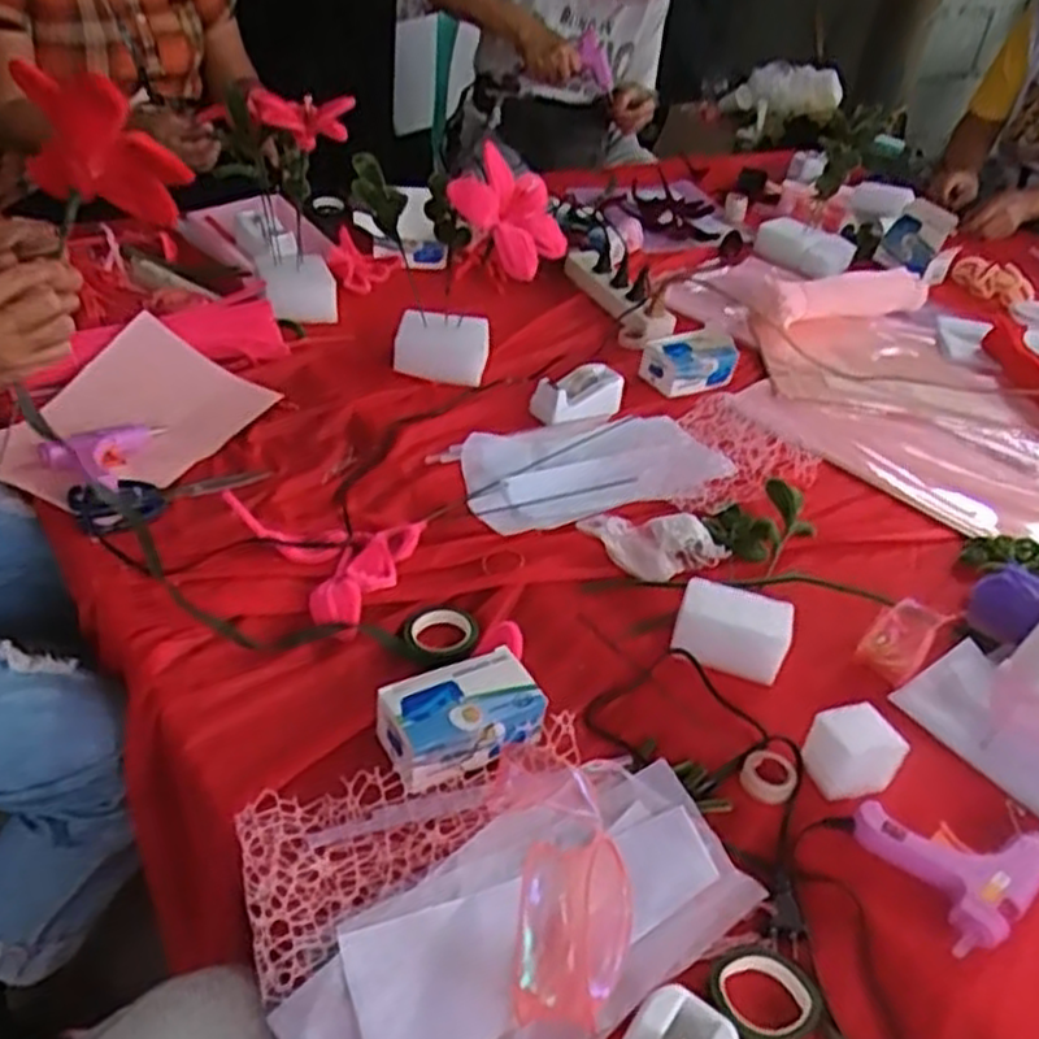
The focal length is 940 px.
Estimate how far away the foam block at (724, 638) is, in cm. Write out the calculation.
Edges: (677, 613), (790, 647)
Real size across the line of sight ≈ 9.5 cm
Size in pixels = sqrt((790 - 677)^2 + (647 - 613)^2) = 118 px
Depth = focal length * real size / size in pixels = 940 * 9.5 / 118 = 75.7 cm
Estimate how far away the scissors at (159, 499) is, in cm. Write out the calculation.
Edges: (67, 499), (270, 476)
Real size across the line of sight ≈ 19.2 cm
Size in pixels = sqrt((270 - 67)^2 + (499 - 476)^2) = 204 px
Depth = focal length * real size / size in pixels = 940 * 19.2 / 204 = 88.5 cm
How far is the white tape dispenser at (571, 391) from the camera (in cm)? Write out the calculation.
Edges: (529, 400), (624, 387)
Real size across the line of sight ≈ 10.7 cm
Size in pixels = sqrt((624 - 529)^2 + (400 - 387)^2) = 96 px
Depth = focal length * real size / size in pixels = 940 * 10.7 / 96 = 104.8 cm
